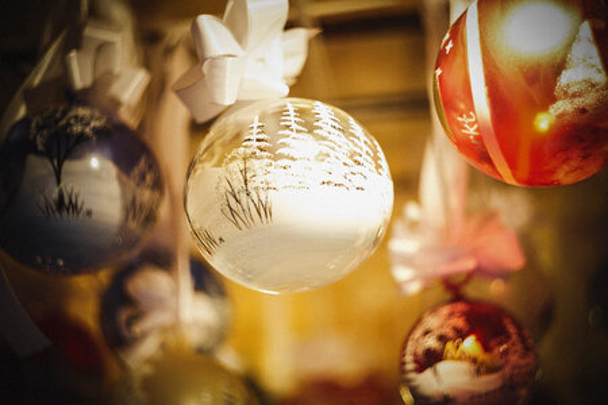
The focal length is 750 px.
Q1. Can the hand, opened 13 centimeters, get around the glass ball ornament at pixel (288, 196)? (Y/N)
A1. Y

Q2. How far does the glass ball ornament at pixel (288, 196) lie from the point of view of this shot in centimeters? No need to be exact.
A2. 28 centimeters

